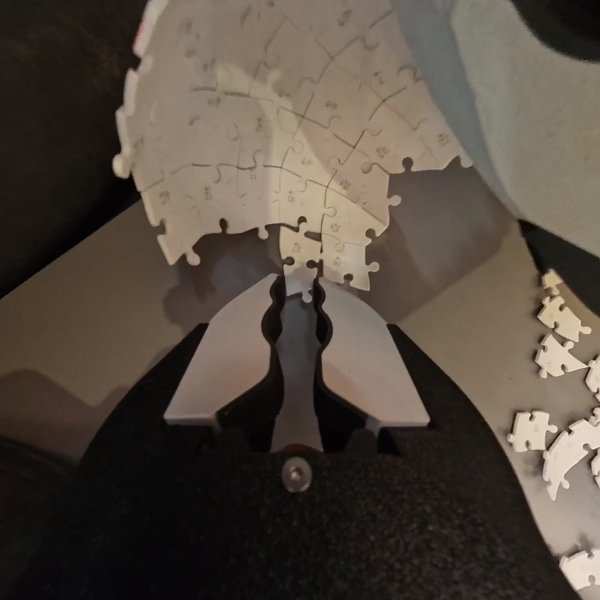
Operator: Is the spot at column 341, row 185 farther from the camera than the curved puzzle shell @ column 259, row 130, or is it the other way around? Answer in a sentence.
Robot: Looking at the spot at column 341, row 185 and the curved puzzle shell @ column 259, row 130, the one further back is the spot at column 341, row 185.
Operator: How far is it from the spot at column 165, row 140 over to the curved puzzle shell @ column 259, row 130, in mm? Answer in a sentence.
Robot: As the crow flies, the spot at column 165, row 140 to the curved puzzle shell @ column 259, row 130 is 44 mm.
Operator: Out of the spot at column 486, row 221 and the spot at column 589, row 68, which one is the farther away? Answer in a sentence.
Robot: Checking the spot at column 486, row 221 against the spot at column 589, row 68, the farther from the camera turns out to be the spot at column 486, row 221.
Operator: Please report the distance between the lens and the spot at column 211, row 296. Use mm. Answer in a sentence.
Robot: The spot at column 211, row 296 is at a depth of 142 mm.
Operator: The spot at column 10, row 347 vs the spot at column 165, row 140: how much deeper into the scene is the first, in mm? Answer in a sentence.
Robot: How much farther the spot at column 10, row 347 is than the spot at column 165, row 140 from the camera: 44 mm.
Operator: Length of the straight line joining the spot at column 220, row 184 and the spot at column 211, row 296, in mm? Answer in a sentence.
Robot: distance from the spot at column 220, row 184 to the spot at column 211, row 296 is roughly 60 mm
